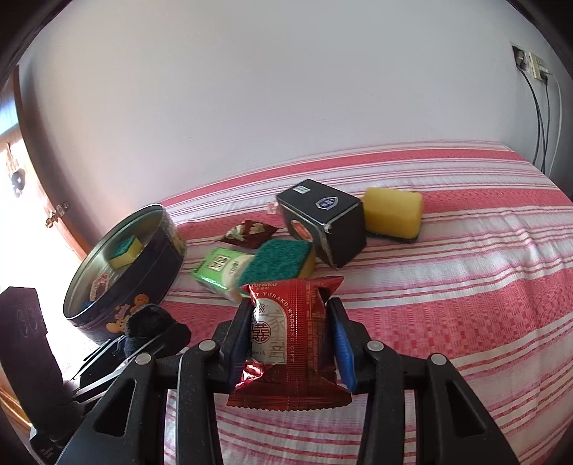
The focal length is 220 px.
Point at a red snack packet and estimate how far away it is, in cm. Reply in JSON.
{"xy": [290, 343], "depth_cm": 9.0}
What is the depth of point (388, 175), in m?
0.305
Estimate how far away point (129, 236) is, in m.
0.365
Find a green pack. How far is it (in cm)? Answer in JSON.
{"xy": [218, 270], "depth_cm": 21.3}
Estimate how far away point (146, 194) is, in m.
0.598
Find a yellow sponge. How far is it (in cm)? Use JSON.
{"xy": [392, 213], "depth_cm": 19.4}
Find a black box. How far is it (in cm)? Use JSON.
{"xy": [324, 224], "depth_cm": 17.3}
